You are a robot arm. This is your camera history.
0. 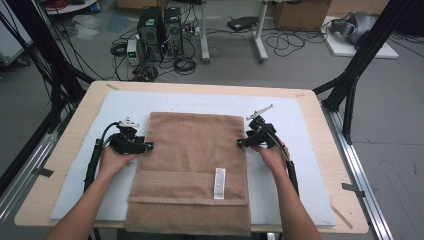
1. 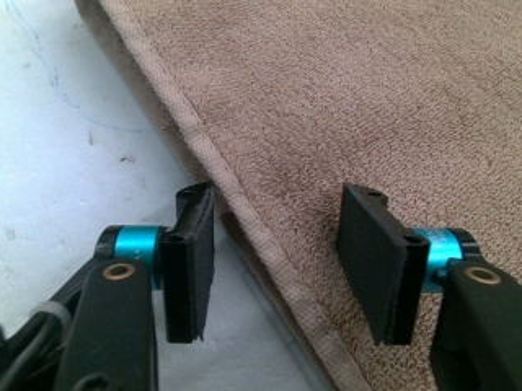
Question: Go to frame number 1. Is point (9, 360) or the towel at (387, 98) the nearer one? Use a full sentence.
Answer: Between point (9, 360) and the towel at (387, 98), the one closer to the camera is point (9, 360).

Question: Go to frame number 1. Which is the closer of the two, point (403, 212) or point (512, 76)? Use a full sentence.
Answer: Of point (403, 212) and point (512, 76), the camera is closer to point (403, 212).

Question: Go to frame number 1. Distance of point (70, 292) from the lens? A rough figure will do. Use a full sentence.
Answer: Point (70, 292) sits 66 mm from the camera.

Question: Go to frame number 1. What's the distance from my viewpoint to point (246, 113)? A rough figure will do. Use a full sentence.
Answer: The distance from the camera to point (246, 113) is 113 mm.

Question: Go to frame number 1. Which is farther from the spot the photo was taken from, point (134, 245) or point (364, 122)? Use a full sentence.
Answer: Comparing point (134, 245) with point (364, 122), the object at greater depth is point (364, 122).

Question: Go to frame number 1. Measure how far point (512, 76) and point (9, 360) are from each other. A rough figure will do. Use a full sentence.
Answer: distance from point (512, 76) to point (9, 360) is roughly 192 mm

